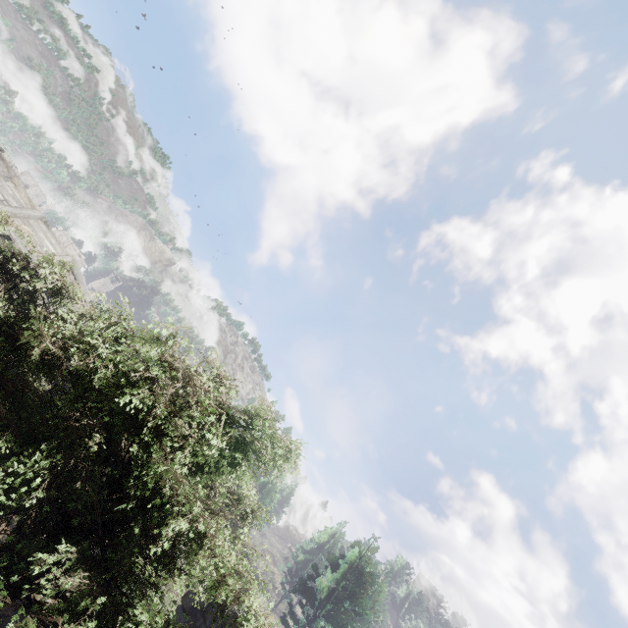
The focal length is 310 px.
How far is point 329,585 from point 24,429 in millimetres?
22837

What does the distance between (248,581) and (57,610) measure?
2.77 metres

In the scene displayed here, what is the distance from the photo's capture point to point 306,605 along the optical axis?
21.5 meters

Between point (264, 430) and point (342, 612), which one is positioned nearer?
point (264, 430)

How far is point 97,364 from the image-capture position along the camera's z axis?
6492 mm

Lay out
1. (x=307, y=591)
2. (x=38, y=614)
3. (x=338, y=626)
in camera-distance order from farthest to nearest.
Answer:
(x=307, y=591)
(x=338, y=626)
(x=38, y=614)

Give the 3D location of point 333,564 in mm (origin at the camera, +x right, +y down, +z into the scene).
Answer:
(1414, 18526, 23203)

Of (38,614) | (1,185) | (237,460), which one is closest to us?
(38,614)

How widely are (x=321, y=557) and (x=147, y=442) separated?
46.0 metres

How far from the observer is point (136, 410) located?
545 cm

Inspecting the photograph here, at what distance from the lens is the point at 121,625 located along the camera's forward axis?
14.6 feet

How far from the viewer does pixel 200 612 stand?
9234 millimetres

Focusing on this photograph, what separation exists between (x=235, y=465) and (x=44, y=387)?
35056 millimetres

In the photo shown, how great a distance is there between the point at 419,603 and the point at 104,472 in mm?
106182

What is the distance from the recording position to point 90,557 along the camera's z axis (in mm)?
5031

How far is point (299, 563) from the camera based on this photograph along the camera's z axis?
36.2 metres

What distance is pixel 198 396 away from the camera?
4875mm

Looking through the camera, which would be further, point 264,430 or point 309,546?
point 309,546

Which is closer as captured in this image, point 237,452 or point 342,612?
point 237,452

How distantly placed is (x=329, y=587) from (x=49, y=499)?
22.2 meters

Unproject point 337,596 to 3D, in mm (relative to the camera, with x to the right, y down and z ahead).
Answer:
(1573, 19246, 21422)

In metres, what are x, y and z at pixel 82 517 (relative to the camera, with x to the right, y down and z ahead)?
(-3.96, 3.49, 5.38)

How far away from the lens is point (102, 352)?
258 inches
